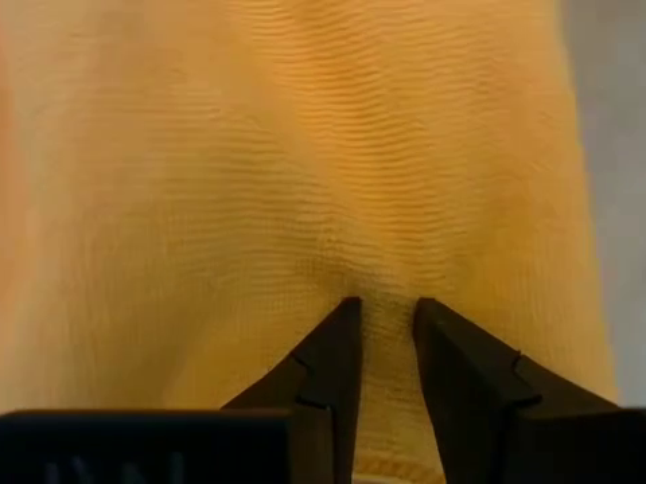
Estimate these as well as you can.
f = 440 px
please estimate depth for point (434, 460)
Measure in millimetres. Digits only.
104

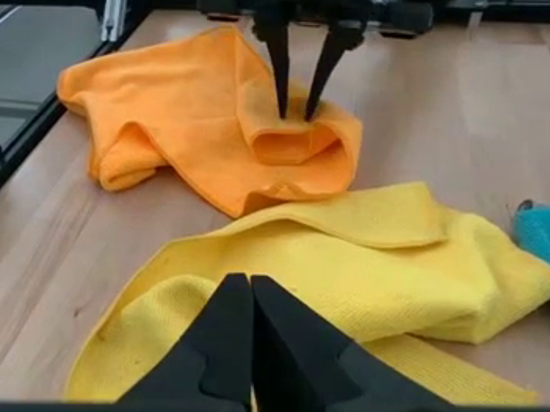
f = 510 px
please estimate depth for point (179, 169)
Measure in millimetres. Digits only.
399

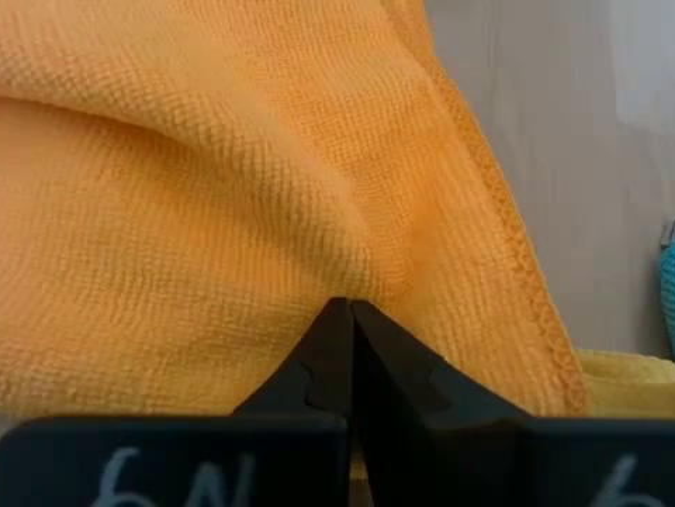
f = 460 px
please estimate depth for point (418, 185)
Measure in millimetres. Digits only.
124

